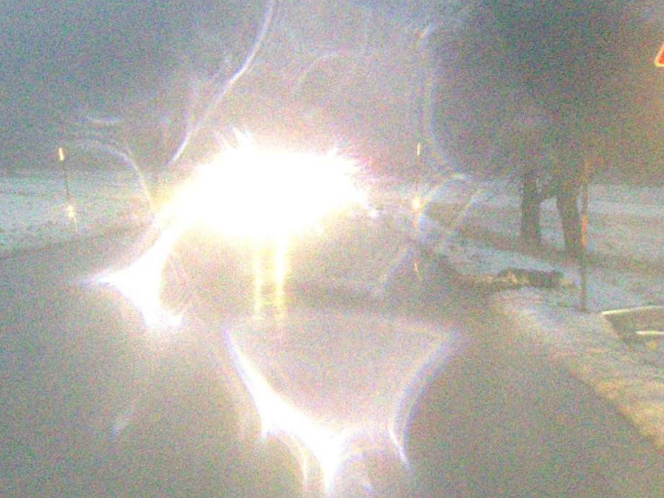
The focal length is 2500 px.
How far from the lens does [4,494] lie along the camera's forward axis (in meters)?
11.1

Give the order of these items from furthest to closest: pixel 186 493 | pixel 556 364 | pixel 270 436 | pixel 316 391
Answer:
pixel 556 364 → pixel 316 391 → pixel 270 436 → pixel 186 493

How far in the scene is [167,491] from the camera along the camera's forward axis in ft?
37.0

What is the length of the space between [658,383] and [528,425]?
6.86ft

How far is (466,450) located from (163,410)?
103 inches

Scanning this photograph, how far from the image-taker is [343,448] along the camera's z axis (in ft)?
42.3

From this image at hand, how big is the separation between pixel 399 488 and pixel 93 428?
2.98 metres

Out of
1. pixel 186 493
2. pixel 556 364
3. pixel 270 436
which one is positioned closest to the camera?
pixel 186 493

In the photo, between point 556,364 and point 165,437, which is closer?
point 165,437

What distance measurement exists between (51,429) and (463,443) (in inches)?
91.7

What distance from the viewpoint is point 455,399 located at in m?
15.1

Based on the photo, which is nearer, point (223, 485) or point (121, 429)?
point (223, 485)

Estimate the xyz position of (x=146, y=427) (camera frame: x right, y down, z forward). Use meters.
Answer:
(-1.01, 0.97, 13.70)

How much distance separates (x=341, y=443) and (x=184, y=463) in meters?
1.20

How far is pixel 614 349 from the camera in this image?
18.2 m

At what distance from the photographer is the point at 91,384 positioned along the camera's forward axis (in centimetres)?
1626

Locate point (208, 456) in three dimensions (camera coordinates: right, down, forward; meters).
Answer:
(-0.66, 1.10, 13.39)

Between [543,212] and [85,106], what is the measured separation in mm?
47308

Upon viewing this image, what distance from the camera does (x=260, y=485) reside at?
11.5m

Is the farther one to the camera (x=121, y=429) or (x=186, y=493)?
(x=121, y=429)

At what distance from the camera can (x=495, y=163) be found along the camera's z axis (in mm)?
18717

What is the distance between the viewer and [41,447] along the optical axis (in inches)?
510

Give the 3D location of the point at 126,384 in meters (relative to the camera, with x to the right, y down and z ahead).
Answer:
(-1.32, 0.86, 16.07)
